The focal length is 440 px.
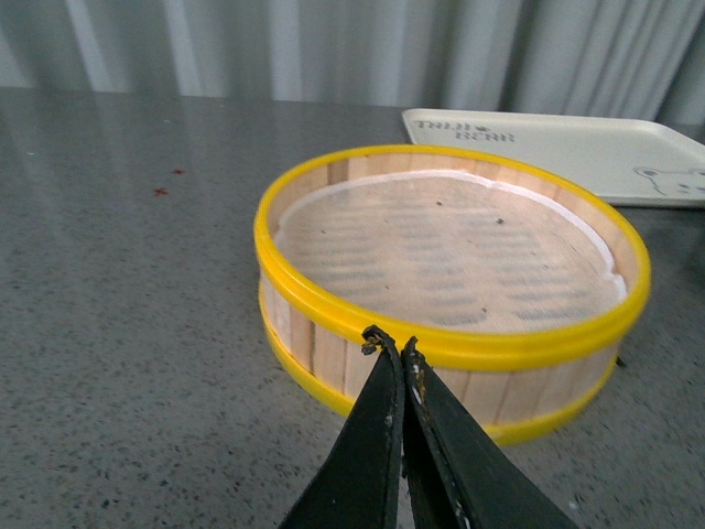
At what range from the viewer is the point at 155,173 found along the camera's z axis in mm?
438

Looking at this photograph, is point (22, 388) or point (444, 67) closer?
point (22, 388)

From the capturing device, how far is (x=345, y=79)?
2.266 feet

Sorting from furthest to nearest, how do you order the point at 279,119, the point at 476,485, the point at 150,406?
the point at 279,119, the point at 150,406, the point at 476,485

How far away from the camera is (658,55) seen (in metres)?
0.64

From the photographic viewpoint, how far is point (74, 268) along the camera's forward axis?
30.3 cm

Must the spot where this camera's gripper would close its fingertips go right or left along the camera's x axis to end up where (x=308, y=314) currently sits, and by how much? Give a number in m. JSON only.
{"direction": "left", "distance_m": 0.028}

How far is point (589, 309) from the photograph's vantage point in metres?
0.24

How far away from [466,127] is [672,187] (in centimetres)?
26.3

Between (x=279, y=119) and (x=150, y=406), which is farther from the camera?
(x=279, y=119)

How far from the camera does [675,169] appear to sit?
52.7 cm

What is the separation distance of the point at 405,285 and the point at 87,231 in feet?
0.84

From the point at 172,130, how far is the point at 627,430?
56.1 centimetres

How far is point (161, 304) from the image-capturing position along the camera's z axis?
0.28 m

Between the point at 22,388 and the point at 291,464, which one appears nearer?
the point at 291,464

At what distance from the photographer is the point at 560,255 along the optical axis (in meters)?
0.29

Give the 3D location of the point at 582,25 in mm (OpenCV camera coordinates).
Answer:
(323, -344, 611)

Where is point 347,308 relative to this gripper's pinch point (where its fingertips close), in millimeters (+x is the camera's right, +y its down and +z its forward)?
(-11, -6, 78)

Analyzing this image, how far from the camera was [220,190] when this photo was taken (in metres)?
0.41

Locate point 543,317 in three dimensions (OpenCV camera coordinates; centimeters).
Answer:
(10.4, 2.5, 23.7)

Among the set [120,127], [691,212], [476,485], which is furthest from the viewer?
[120,127]

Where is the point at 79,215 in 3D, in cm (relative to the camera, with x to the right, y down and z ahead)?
(-22.7, -4.6, 36.4)

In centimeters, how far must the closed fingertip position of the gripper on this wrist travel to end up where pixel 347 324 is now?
7.8

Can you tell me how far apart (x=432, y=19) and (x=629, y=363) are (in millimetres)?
564

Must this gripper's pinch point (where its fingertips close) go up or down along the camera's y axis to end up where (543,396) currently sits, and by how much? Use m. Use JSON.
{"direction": "down", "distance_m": 0.033}

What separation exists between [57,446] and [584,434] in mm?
244

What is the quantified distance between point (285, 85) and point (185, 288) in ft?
1.62
